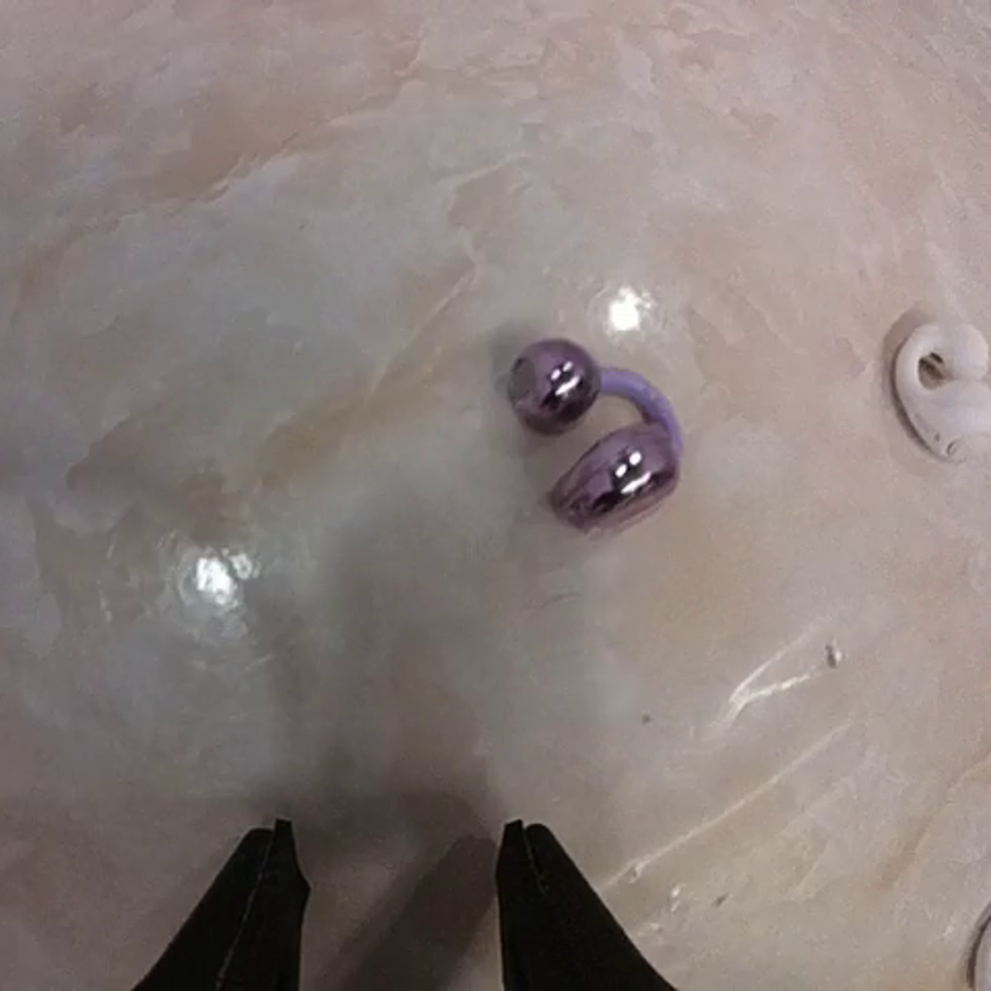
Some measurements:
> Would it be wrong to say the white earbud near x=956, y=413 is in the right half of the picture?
no
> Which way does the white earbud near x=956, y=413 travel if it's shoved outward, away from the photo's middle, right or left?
right
